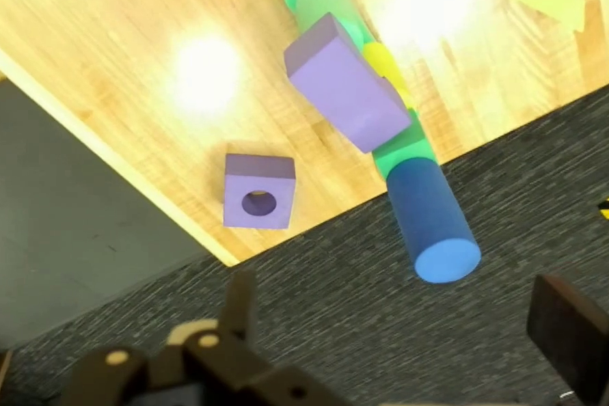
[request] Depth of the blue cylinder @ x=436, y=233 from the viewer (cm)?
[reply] 28.4 centimetres
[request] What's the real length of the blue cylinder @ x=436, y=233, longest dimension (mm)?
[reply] 84 millimetres
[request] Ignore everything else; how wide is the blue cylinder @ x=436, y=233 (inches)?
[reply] 1.5 inches
